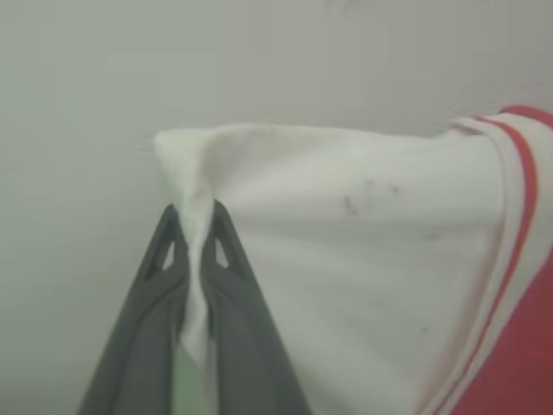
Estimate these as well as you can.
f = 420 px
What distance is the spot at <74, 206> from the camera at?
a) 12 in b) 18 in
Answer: a) 12 in
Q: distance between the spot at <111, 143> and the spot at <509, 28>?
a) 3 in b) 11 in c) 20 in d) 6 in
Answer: b) 11 in
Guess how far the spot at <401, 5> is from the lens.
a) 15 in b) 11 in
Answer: b) 11 in
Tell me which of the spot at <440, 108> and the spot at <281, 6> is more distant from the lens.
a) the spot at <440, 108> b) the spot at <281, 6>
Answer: a) the spot at <440, 108>
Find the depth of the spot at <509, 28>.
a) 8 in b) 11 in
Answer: b) 11 in
